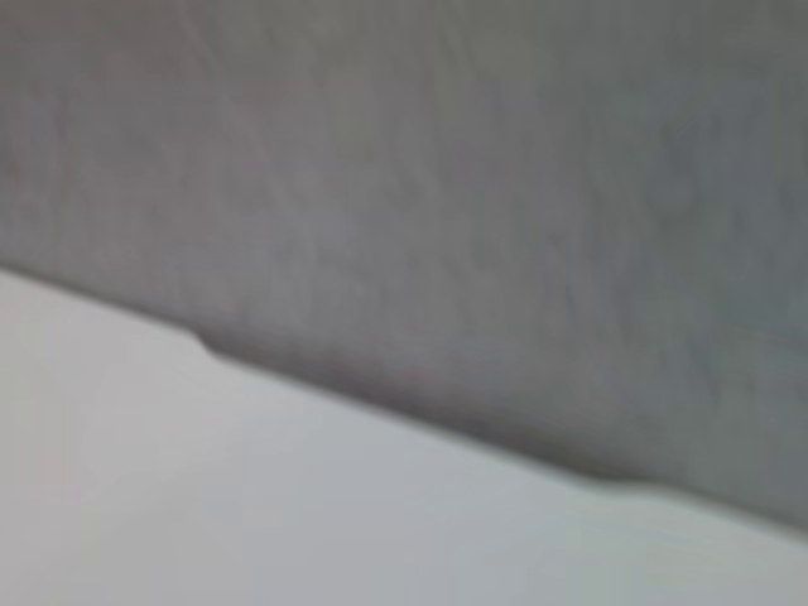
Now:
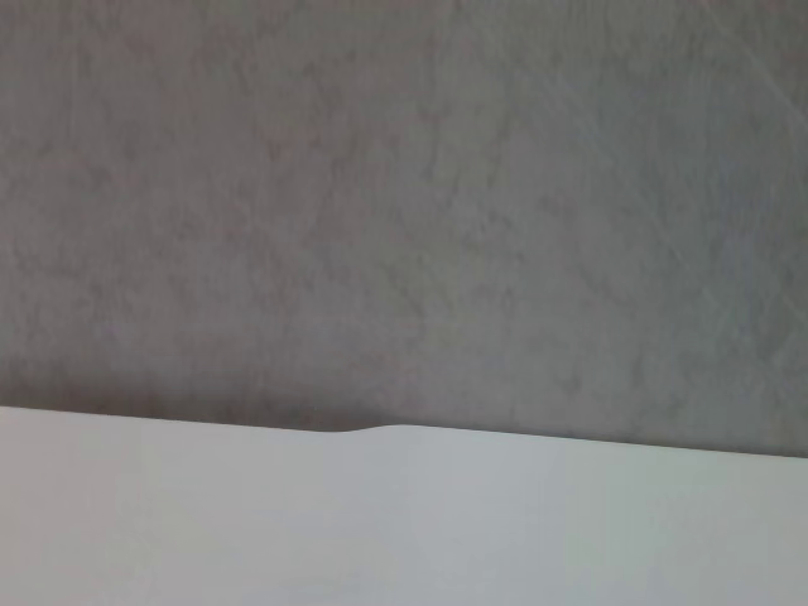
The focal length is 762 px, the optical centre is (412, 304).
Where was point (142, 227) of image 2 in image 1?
[441, 245]
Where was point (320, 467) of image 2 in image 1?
[585, 536]
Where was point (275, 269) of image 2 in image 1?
[567, 314]
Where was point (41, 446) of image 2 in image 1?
[321, 440]
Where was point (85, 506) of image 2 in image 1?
[369, 530]
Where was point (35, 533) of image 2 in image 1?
[330, 555]
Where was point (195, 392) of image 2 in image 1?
[456, 406]
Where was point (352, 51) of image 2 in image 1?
[716, 112]
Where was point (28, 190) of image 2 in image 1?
[340, 186]
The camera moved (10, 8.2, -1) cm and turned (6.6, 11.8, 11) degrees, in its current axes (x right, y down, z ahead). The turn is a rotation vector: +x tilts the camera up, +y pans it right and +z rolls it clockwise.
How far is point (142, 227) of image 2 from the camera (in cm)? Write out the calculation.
In image 1: (441, 245)
Lens distortion: small
With the camera's turn undone = (441, 245) rotated by (-6.6, -11.8, -11) degrees = (280, 343)
Shift in x = 280 - 142 = 138 px
Pixels from centre = 280 - 412 = -132 px
Depth = (focal length * move right - pixels from centre * move ahead) / shift = (762 * 10 - (-132) * (-1)) / 138 = (7620 - 132) / 138 = 7488 / 138 = 54.3 cm
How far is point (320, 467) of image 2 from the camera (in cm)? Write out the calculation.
In image 1: (585, 536)
Lens distortion: small
With the camera's turn undone = (585, 536) rotated by (-6.6, -11.8, -11) degrees = (479, 603)
Shift in x = 479 - 320 = 159 px
Pixels from centre = 479 - 412 = 67 px
Depth = (focal length * move right - pixels from centre * move ahead) / shift = (762 * 10 - 67 * (-1)) / 159 = (7620 - (-67)) / 159 = 7687 / 159 = 48.3 cm
